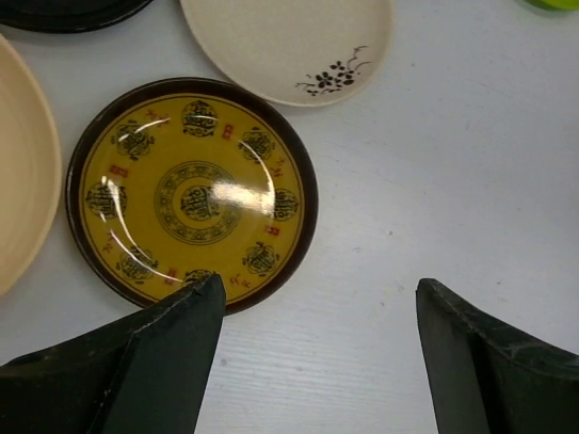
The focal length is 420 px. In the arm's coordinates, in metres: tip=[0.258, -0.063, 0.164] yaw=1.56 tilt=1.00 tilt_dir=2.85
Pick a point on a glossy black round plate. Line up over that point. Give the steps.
Glossy black round plate: at (34, 5)
Spot straight below the gripper: (242, 276)
Offset right in the image ≈ -0.120 m
Offset up in the image ≈ 0.153 m
Image right, in the arm's axes = (cos(yaw), sin(yaw)) = (cos(1.56), sin(1.56)) = (0.011, 1.000)
Image up, in the arm's axes = (-sin(yaw), cos(yaw)) = (-1.000, 0.011)
Move = offset right · image right + offset up · image up = -0.120 · (0.011, 1.000) + 0.153 · (-1.000, 0.011) = (-0.154, -0.118) m
New position = tip + move = (0.258, -0.063) + (-0.154, -0.118) = (0.104, -0.181) m
Length of the move = √((-0.154)² + (-0.118)²) = 0.194 m
Lined up before the move (within 0.02 m)? 0.194 ≥ 0.02, so no
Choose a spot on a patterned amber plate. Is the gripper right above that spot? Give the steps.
Patterned amber plate: at (190, 177)
Spot straight below the gripper: (242, 276)
Offset right in the image ≈ -0.034 m
Offset up in the image ≈ 0.065 m
Image right, in the arm's axes = (cos(yaw), sin(yaw)) = (cos(1.56), sin(1.56)) = (0.011, 1.000)
Image up, in the arm's axes = (-sin(yaw), cos(yaw)) = (-1.000, 0.011)
Move = offset right · image right + offset up · image up = -0.034 · (0.011, 1.000) + 0.065 · (-1.000, 0.011) = (-0.065, -0.033) m
New position = tip + move = (0.258, -0.063) + (-0.065, -0.033) = (0.193, -0.096) m
Length of the move = √((-0.065)² + (-0.033)²) = 0.073 m
Lined up (within 0.02 m)? 0.073 ≥ 0.02, so no
